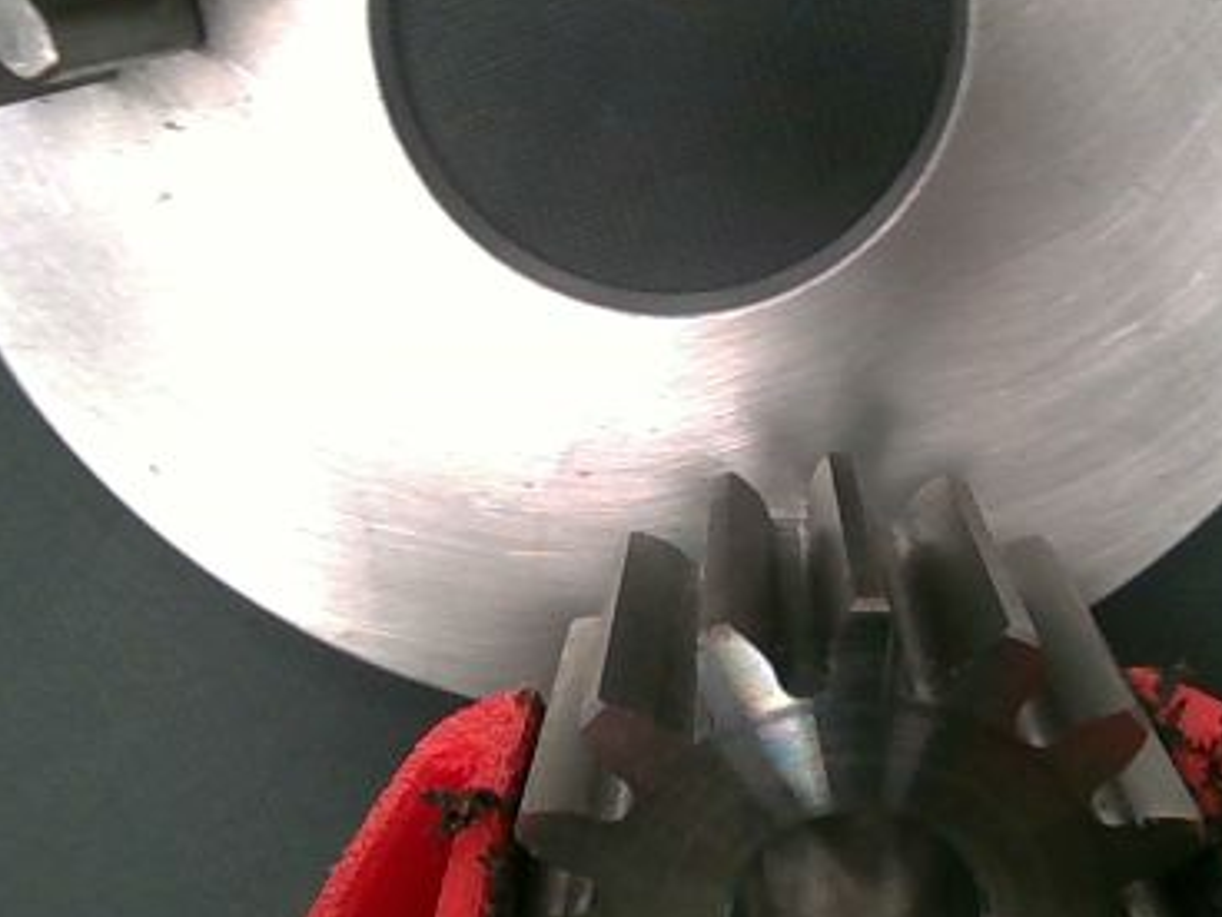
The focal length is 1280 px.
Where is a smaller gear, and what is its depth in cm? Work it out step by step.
Pixel: (858, 799)
Edges: (529, 788), (1198, 845)
Span in pixels = sqrt((1198 - 529)^2 + (845 - 788)^2) = 671 px
True span ≈ 4.1 cm
Distance = focal length * true span / span in pixels = 1280 * 4.1 / 671 = 7.8 cm
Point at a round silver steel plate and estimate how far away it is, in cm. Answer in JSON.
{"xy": [400, 440], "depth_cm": 11.9}
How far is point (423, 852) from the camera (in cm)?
7.9
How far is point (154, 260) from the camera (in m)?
0.113
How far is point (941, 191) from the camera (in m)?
0.113
